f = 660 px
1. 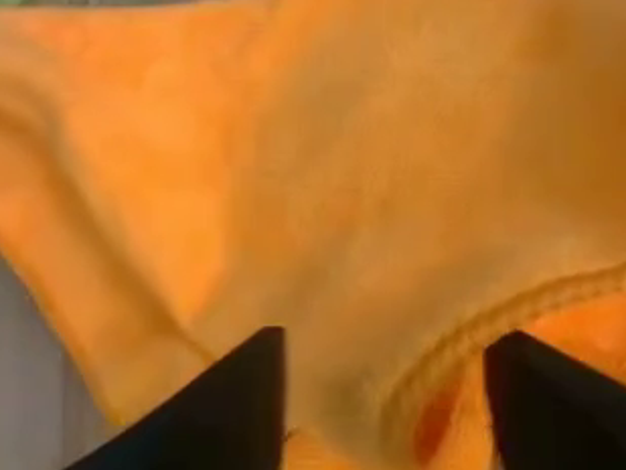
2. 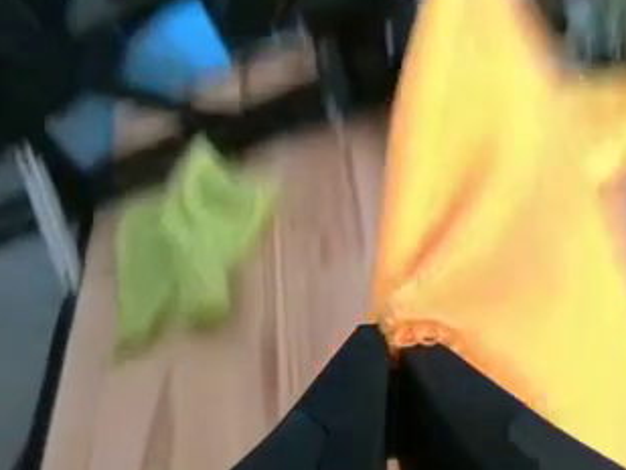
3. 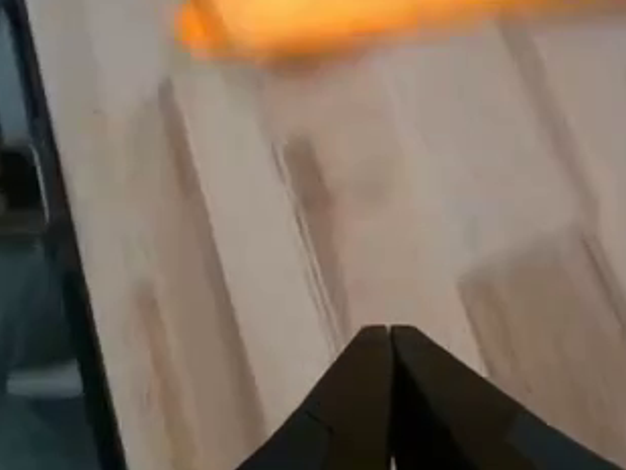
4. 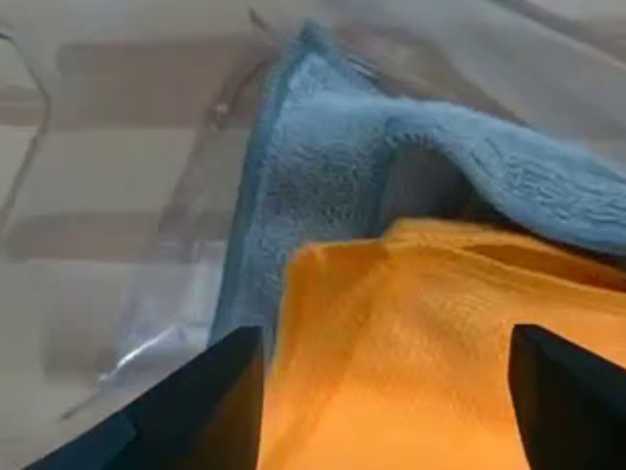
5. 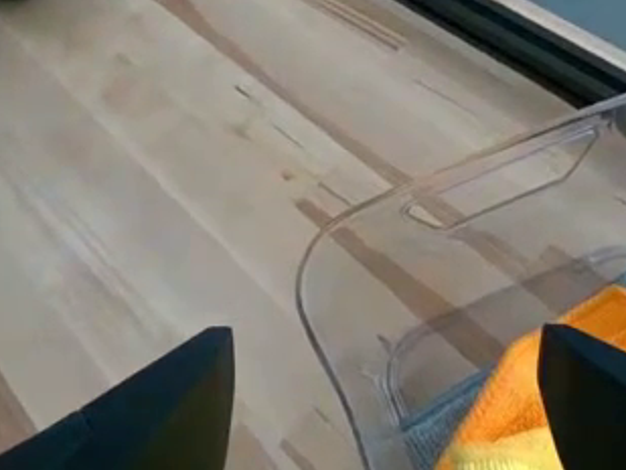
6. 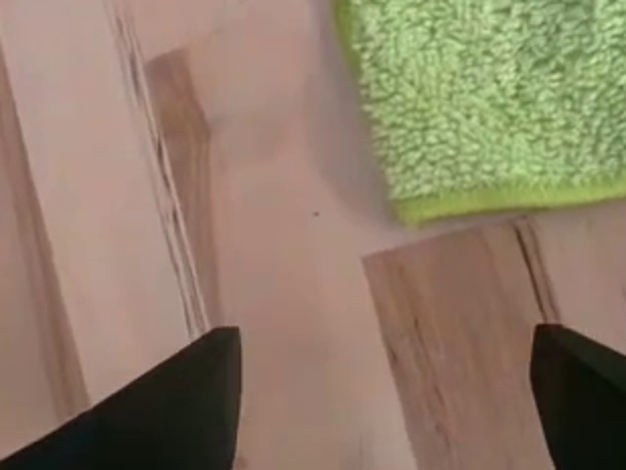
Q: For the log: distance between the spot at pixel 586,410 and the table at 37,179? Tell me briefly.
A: Roughly 16 cm in a straight line.
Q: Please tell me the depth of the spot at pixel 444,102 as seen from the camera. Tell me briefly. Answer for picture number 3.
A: Its depth is about 18 cm.
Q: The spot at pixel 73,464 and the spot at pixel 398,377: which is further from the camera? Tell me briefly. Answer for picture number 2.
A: The spot at pixel 73,464, by depth.
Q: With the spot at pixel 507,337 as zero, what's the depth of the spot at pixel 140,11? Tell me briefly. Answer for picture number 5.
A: The spot at pixel 140,11 is farther by 17 cm.
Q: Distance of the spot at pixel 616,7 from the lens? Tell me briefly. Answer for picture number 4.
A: 19 cm or so.
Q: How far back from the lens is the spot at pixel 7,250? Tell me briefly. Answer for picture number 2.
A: 81 cm.
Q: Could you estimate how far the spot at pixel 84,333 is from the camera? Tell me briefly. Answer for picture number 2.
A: Close to 65 cm.
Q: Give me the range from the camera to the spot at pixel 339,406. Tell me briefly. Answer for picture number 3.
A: Somewhere near 7 cm.
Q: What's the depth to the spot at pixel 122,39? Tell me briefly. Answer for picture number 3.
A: Looks like 28 cm.
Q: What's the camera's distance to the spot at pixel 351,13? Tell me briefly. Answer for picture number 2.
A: 60 cm from the camera.
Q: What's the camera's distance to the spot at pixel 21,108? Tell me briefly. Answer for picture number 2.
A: I'd estimate 66 cm.
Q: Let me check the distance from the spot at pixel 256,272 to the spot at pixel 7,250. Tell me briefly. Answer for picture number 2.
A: roughly 39 cm
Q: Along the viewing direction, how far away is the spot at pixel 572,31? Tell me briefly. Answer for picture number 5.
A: 37 cm, roughly.
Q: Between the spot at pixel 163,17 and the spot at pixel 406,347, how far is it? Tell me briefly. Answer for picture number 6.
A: Around 10 cm, point to point.
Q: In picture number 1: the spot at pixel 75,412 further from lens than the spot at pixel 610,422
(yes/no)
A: Yes.
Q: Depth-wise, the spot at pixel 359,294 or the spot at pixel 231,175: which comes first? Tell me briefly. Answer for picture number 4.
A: Closer: the spot at pixel 359,294
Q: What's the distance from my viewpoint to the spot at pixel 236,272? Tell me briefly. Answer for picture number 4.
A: 20 cm or so.
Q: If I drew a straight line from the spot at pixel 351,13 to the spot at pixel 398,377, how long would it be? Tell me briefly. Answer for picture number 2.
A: Just about 56 cm.
